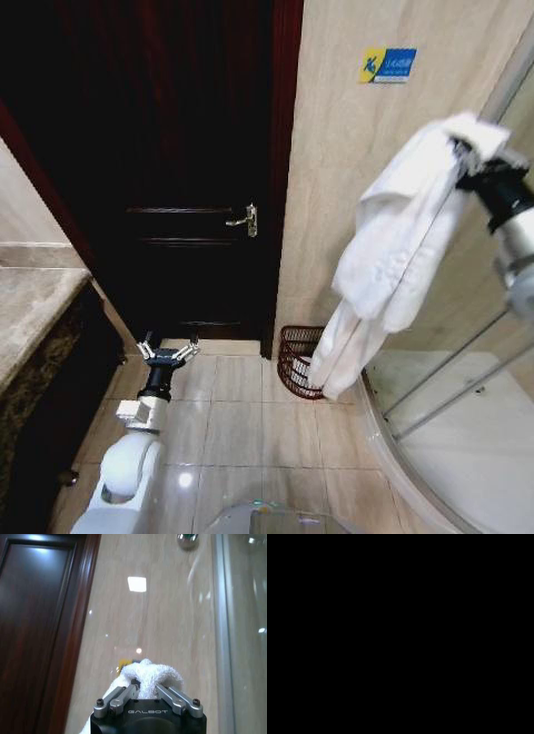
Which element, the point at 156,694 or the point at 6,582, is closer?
the point at 156,694

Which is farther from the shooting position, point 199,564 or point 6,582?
point 6,582

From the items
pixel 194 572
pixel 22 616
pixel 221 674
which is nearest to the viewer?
pixel 221 674

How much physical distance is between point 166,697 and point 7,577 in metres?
0.687

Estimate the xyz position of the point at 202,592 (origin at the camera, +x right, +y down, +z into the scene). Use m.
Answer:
(0.188, -0.085, 0.391)

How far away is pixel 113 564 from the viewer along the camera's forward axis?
44.6cm

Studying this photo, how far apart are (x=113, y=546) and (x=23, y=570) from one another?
359mm

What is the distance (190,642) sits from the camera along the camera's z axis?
364mm

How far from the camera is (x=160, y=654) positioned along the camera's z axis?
0.368 meters

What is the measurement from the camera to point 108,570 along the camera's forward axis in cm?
44.2

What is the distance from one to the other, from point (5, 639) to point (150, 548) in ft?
1.830

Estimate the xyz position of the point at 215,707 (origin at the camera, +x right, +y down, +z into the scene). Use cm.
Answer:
(18.6, 12.5, 31.8)

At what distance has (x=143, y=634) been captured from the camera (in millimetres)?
384

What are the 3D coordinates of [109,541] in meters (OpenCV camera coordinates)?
(-0.080, -0.224, 0.469)

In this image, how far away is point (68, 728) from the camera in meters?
0.345

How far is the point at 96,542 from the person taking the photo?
1.527ft

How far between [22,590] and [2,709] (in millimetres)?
302

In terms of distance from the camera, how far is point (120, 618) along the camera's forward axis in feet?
1.323

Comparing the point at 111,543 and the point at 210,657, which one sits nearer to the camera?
the point at 210,657

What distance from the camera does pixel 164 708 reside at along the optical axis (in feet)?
0.434

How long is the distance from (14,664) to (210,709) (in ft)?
1.993

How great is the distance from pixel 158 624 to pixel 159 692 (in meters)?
0.239

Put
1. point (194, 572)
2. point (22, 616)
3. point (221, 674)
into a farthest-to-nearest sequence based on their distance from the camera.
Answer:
point (22, 616), point (194, 572), point (221, 674)
